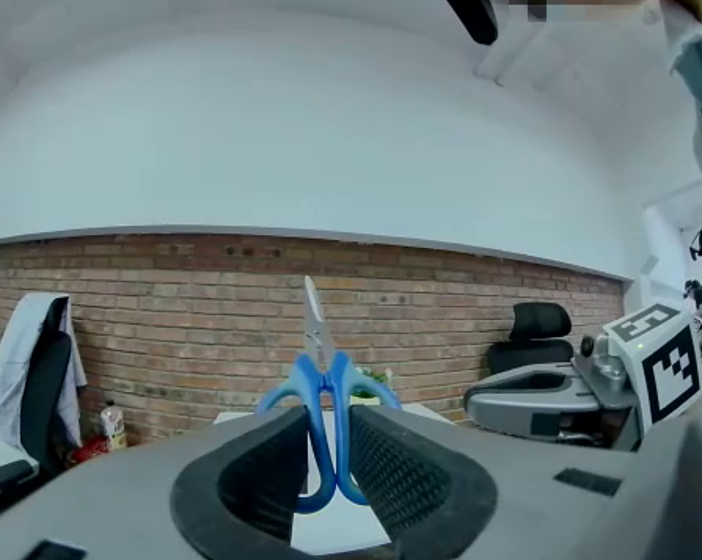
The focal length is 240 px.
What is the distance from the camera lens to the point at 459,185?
1.070 metres

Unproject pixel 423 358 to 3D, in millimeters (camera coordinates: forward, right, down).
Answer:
(1032, 331, 353)

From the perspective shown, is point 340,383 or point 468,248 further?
point 468,248

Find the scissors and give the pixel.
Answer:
[322, 411]

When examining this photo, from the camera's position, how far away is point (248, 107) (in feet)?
2.946

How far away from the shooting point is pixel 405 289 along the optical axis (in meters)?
1.071

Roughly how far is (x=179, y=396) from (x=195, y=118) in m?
1.222

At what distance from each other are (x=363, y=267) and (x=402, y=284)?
0.197 metres

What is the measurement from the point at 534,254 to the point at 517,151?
678 millimetres

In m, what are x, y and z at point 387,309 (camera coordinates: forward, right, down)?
(1.031, 0.158, 0.130)

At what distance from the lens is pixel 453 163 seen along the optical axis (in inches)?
42.74

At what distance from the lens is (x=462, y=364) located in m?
1.076

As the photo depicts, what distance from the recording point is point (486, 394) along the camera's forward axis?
0.571 feet

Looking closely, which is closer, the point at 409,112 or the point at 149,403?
the point at 149,403

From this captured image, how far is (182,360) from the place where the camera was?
789 mm

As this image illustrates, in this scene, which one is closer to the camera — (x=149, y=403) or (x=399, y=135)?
(x=149, y=403)

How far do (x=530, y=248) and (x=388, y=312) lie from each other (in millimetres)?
869

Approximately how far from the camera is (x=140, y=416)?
2.276 ft
